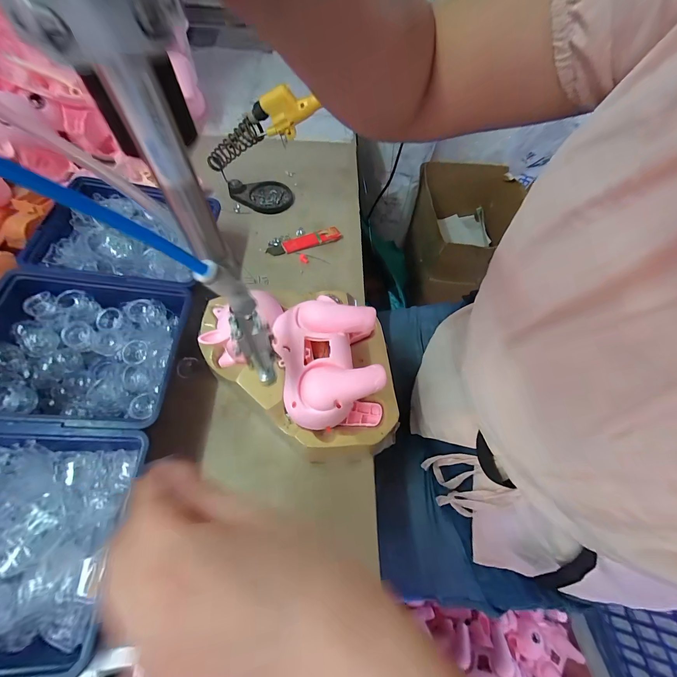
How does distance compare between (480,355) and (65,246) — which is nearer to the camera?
(480,355)

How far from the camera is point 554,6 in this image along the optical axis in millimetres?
174

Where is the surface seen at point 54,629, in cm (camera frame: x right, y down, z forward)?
(-17.7, 18.2, 19.3)

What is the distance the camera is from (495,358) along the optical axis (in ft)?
0.761

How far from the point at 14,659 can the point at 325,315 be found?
11.40 inches

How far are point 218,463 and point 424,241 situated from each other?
768 millimetres

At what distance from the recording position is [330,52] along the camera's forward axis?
7.05 inches

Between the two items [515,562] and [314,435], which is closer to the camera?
[314,435]

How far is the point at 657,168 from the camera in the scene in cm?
15.8

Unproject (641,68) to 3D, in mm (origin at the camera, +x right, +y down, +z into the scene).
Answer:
(165, -147, 168)

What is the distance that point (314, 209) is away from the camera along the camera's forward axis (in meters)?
0.476

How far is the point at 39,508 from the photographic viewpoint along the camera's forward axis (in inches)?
9.15

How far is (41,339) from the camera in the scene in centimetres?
28.2

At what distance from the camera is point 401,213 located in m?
0.970

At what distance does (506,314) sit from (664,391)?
0.103 meters

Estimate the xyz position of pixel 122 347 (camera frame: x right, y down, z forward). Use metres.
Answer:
(-0.216, 0.009, 0.309)

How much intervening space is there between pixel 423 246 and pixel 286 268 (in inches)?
22.99

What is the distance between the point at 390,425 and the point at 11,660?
0.279m

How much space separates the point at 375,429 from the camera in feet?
0.895

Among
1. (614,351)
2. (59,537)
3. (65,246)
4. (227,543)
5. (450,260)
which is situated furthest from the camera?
(450,260)

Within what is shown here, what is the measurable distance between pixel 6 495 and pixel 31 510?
23 millimetres

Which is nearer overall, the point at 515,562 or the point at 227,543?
the point at 227,543

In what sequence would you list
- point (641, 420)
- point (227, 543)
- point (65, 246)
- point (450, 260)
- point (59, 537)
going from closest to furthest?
point (227, 543) < point (641, 420) < point (59, 537) < point (65, 246) < point (450, 260)
